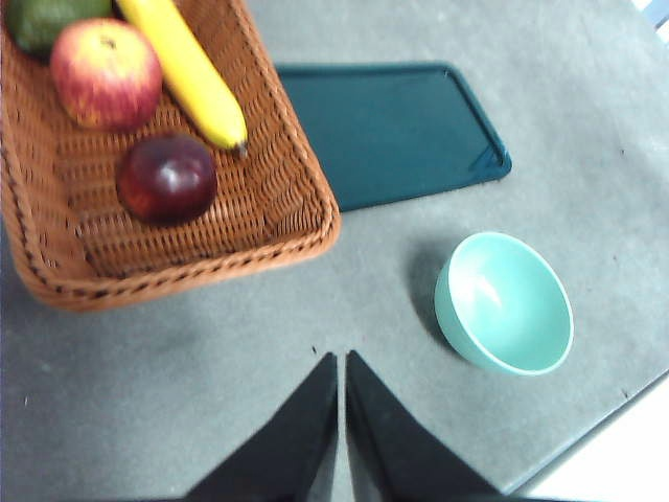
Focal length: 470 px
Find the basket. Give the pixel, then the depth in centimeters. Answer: 303,224, 34.4 cm
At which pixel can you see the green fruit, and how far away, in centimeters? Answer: 47,18, 32.0 cm
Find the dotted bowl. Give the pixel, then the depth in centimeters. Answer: There isn't a dotted bowl in this view.
